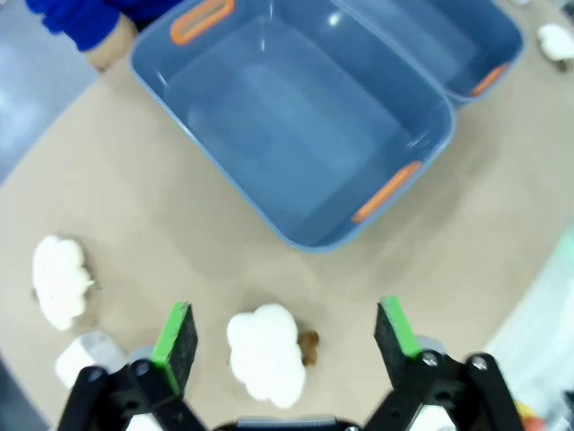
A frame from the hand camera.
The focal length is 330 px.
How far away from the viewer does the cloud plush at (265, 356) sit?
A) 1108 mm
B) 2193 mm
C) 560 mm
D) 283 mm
D) 283 mm
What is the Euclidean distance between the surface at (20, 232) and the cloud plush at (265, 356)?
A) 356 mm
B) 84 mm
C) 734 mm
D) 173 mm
A) 356 mm
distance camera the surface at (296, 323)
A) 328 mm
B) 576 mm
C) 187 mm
A) 328 mm
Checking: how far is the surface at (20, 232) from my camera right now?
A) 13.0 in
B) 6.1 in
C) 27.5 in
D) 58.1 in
A) 13.0 in
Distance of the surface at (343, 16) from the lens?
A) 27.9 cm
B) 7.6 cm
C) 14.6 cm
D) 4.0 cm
A) 27.9 cm
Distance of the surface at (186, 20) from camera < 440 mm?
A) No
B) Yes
B) Yes
